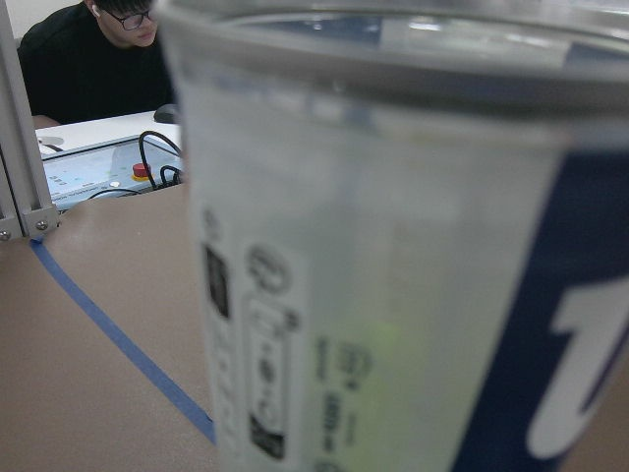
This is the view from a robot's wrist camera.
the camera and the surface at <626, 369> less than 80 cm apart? yes
